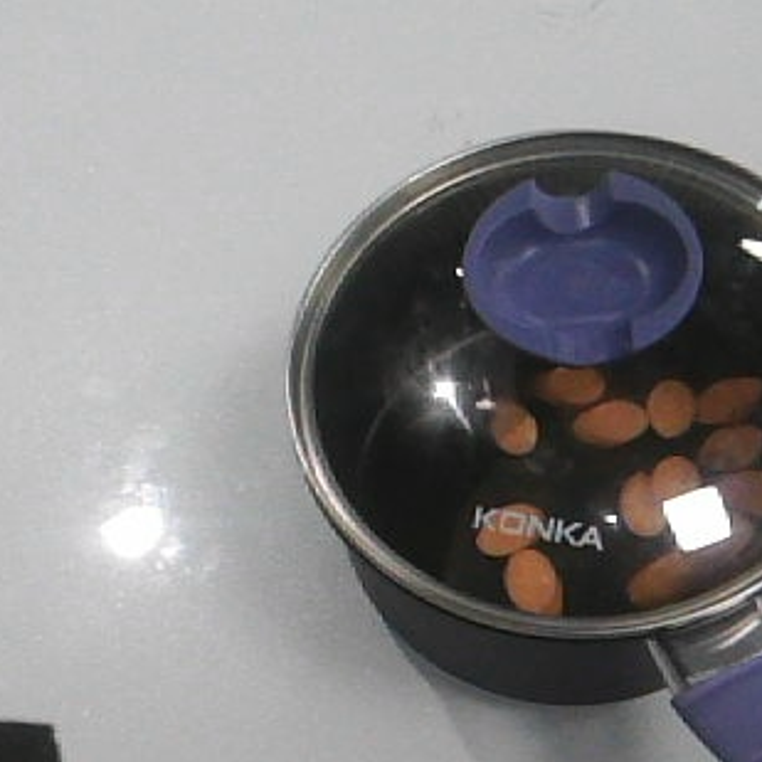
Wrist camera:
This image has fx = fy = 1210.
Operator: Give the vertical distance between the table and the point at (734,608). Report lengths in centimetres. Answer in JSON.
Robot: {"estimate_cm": 8.8}
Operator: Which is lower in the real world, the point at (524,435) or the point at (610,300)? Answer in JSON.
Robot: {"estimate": "point at (524,435)"}
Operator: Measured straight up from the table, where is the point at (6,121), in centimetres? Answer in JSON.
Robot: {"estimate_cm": 0.0}
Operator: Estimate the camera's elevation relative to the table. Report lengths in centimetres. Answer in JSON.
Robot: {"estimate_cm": 39.6}
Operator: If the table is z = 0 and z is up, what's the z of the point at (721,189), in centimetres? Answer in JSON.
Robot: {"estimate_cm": 9.0}
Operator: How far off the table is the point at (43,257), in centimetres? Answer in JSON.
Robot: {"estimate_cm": 0.0}
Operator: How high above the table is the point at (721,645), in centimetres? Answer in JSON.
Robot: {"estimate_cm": 8.1}
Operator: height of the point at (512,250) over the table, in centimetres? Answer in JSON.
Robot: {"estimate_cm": 13.8}
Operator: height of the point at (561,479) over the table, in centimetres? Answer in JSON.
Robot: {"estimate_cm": 7.5}
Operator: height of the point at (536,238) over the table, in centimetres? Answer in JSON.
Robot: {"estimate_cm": 13.6}
